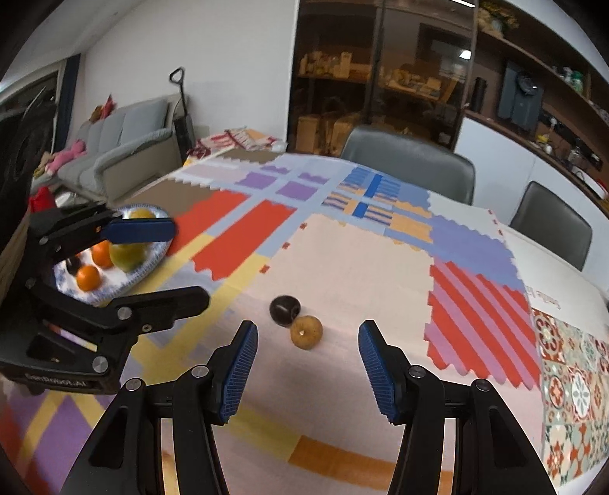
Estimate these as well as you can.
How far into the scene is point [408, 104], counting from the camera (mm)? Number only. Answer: 947
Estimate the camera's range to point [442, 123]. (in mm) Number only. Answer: 923
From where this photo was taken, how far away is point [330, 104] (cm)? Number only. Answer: 111.8
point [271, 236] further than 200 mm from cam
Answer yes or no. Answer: Yes.
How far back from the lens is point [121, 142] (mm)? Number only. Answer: 1794
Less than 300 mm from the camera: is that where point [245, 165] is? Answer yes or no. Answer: No.
